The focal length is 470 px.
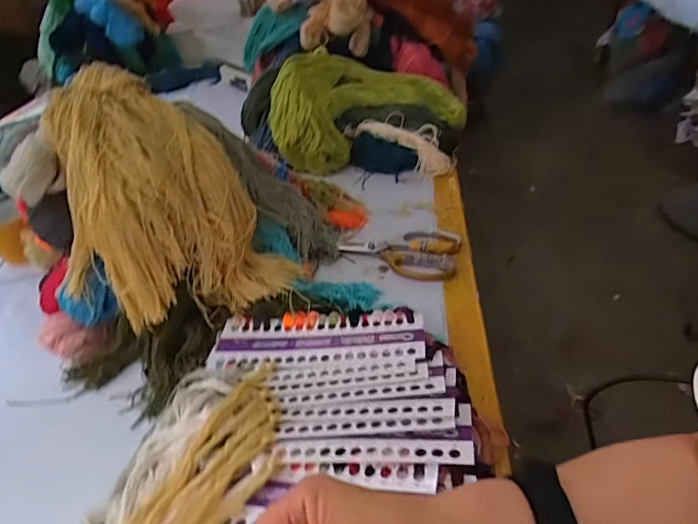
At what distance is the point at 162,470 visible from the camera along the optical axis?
16.75 inches

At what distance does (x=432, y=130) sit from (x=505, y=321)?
1.24m

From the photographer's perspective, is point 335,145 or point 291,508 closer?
point 291,508

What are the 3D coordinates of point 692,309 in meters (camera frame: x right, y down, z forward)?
(1.078, 0.148, 1.476)

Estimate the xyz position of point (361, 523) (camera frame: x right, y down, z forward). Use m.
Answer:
(0.006, 0.133, 0.240)

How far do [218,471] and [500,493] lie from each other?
0.24 m

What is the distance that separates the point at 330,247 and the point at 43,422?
0.42 m

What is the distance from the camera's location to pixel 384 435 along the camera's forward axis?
0.41 metres

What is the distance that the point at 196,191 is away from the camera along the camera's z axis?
1.818 ft

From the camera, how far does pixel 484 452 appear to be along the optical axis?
1.487 ft

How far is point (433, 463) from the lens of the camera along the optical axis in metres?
0.37

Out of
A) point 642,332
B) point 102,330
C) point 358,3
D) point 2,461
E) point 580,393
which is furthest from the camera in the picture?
point 642,332

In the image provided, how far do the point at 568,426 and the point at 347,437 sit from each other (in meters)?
1.00

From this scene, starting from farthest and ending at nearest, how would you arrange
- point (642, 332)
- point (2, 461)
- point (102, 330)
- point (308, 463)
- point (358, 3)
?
point (642, 332) > point (358, 3) > point (102, 330) > point (2, 461) > point (308, 463)

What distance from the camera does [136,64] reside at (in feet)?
4.86

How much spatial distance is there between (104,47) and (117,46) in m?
0.04

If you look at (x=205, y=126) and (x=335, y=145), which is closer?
(x=205, y=126)

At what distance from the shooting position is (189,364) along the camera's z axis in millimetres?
545

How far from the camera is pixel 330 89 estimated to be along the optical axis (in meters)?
1.08

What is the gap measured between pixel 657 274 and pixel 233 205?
154.2 cm

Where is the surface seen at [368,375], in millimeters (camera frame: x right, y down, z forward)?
(20, 115, 477)

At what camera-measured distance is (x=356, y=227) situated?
2.641ft

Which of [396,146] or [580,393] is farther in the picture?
[580,393]
